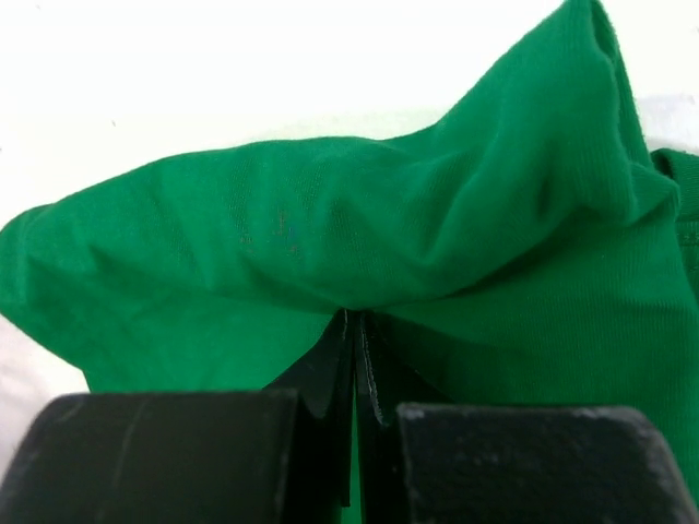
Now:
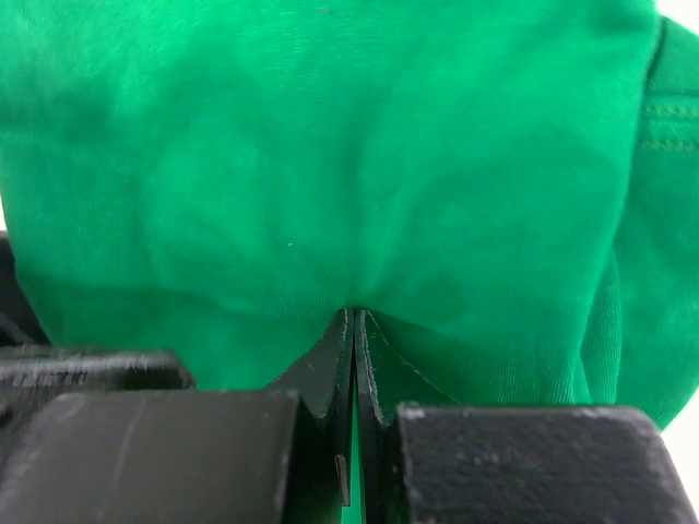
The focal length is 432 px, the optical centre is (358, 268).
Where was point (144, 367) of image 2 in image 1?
moved
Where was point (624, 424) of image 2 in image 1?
on the gripper
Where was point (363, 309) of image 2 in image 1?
moved
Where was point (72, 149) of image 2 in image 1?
out of view
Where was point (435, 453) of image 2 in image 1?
on the gripper
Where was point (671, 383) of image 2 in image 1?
out of view
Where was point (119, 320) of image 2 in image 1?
out of view
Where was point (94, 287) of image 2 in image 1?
out of view
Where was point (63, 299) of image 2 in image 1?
out of view
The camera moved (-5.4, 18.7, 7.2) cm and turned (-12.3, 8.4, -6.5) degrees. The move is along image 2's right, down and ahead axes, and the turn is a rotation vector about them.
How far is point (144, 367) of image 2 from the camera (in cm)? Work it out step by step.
Match in image 1: it moved, so can't triangulate
Depth ≈ 9.8 cm
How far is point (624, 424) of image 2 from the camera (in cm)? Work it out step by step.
Match in image 1: it moves with the camera, so can't triangulate
Depth ≈ 3.3 cm
